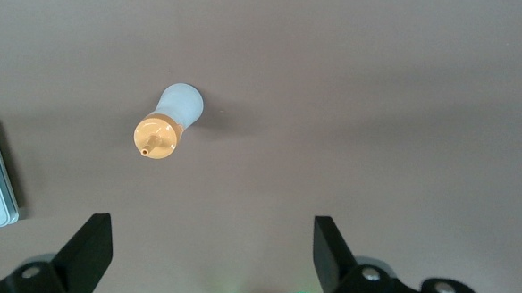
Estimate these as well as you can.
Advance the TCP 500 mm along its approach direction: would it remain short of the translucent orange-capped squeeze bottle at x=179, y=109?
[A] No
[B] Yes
A
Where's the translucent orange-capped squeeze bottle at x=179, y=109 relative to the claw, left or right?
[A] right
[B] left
B
